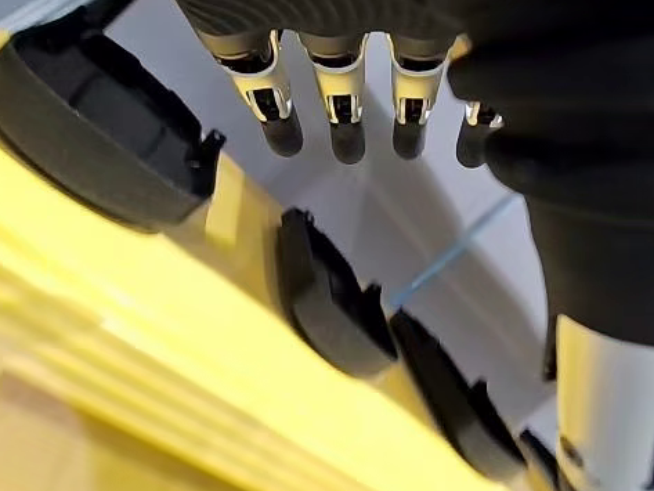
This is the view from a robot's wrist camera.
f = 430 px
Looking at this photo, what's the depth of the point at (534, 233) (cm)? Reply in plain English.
6.4 cm or so.
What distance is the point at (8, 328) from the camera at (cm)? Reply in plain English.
14.6 cm from the camera.
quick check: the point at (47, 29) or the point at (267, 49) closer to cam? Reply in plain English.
Going with the point at (267, 49).
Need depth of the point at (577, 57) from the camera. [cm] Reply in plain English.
I'd estimate 4.7 cm.
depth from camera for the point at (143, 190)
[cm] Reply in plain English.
Roughly 16.6 cm from the viewpoint.
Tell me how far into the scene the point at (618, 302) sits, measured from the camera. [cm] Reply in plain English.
The point at (618, 302) sits about 5.6 cm away.
